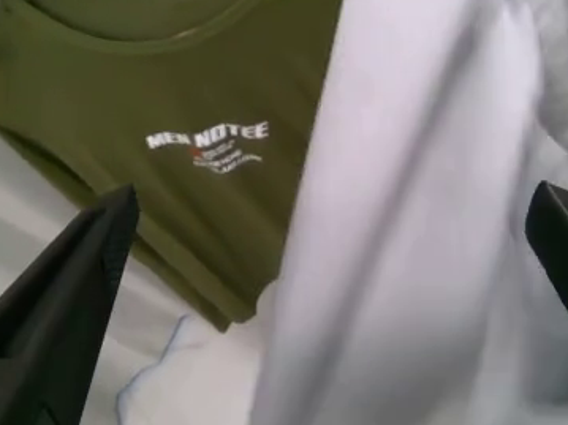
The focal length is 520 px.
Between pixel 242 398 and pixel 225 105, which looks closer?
pixel 225 105

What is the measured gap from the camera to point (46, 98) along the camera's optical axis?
513 millimetres

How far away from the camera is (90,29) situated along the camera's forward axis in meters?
0.460

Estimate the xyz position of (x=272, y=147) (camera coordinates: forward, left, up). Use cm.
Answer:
(56.8, 1.2, 7.2)

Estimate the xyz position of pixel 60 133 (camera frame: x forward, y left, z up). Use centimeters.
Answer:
(54.4, 23.6, 8.4)

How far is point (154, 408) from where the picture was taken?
1.430 metres

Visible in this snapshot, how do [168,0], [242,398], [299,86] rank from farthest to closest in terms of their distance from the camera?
1. [242,398]
2. [299,86]
3. [168,0]

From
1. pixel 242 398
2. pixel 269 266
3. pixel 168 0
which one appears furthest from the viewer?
pixel 242 398

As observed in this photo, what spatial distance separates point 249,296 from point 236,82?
0.398 metres

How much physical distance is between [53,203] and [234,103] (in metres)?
0.729

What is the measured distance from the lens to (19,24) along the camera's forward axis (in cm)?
45.5

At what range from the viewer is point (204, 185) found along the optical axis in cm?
62.0

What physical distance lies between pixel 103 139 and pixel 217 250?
23.7cm

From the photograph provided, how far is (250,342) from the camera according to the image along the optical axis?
4.546 feet

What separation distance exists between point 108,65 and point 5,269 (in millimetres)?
791

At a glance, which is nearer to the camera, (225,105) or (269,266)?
(225,105)

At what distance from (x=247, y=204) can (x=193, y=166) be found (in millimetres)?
89

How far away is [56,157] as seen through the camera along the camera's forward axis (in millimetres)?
578

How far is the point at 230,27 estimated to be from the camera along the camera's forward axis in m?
0.450

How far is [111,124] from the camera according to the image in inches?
21.13

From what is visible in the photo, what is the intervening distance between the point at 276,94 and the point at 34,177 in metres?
0.735

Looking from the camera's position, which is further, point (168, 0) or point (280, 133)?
point (280, 133)

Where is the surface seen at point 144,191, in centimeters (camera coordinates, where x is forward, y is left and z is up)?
(61.2, 16.5, 2.4)
